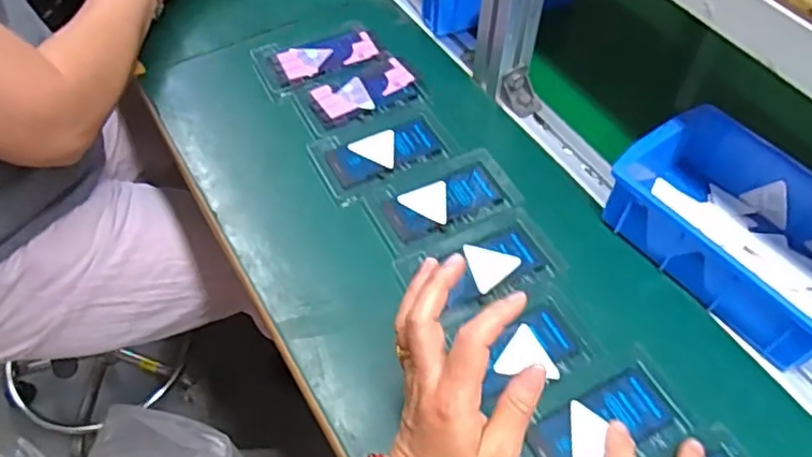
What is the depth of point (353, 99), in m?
0.641
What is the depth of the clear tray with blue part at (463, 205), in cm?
56.9
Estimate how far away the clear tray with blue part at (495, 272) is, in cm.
52.7
